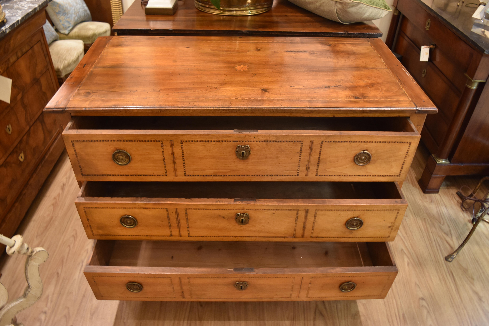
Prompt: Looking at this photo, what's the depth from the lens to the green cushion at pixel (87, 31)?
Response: 4.06 m

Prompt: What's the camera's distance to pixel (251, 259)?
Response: 2.38 m

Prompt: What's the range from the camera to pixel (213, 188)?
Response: 2.32 m

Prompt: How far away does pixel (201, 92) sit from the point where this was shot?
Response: 2.01 m

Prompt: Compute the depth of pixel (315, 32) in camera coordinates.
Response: 2.51 m

